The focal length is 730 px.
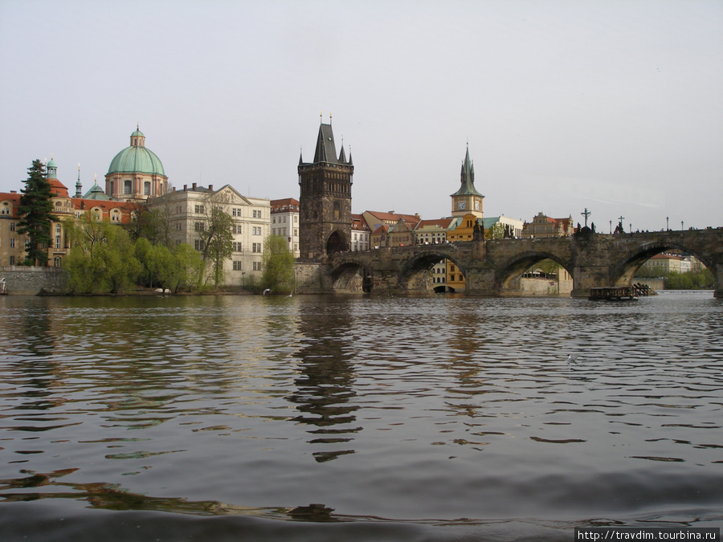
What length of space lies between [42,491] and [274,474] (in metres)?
2.00

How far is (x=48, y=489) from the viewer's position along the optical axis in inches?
251

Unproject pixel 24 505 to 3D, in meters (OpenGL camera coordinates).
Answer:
(-2.70, -1.88, -5.89)

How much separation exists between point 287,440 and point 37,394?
18.0ft

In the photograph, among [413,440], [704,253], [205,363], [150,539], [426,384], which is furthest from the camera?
[704,253]

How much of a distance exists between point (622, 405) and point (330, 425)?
4.49m

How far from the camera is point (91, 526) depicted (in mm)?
5465

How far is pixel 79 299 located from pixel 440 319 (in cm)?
4165

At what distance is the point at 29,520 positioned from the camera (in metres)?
5.57

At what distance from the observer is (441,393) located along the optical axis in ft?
38.3

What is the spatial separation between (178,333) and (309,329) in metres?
5.02

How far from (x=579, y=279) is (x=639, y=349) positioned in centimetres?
5964

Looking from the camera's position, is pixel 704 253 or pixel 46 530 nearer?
pixel 46 530

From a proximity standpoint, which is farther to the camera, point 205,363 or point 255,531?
point 205,363

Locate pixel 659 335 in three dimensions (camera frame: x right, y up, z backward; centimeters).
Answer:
(1023, -220, -2517)

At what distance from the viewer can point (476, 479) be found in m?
6.76

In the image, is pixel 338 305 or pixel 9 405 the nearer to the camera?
pixel 9 405

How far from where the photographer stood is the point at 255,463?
7.26 meters

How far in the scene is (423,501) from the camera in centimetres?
615

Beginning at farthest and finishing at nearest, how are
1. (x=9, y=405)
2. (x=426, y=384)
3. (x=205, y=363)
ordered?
(x=205, y=363) > (x=426, y=384) > (x=9, y=405)

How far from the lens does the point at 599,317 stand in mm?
37031

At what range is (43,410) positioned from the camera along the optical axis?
1023 centimetres

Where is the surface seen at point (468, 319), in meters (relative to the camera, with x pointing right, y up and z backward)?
(5.22, -2.35, -35.78)
